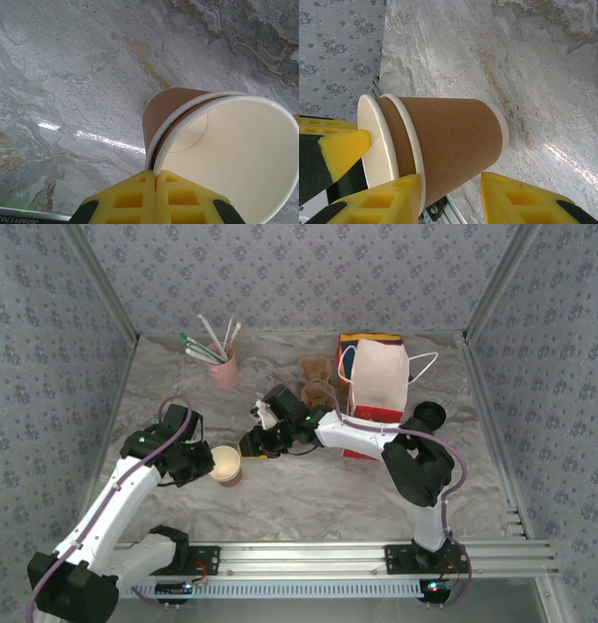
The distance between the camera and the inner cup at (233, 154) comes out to 0.140 metres.
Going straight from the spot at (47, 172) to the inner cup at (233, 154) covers 0.194 metres.
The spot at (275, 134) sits 0.107 metres from the camera.
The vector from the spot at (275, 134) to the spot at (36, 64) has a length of 0.204 metres.
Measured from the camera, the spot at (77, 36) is 0.176 metres away.
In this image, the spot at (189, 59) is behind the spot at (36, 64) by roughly 0.035 metres.
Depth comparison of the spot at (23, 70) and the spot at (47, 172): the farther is the spot at (47, 172).
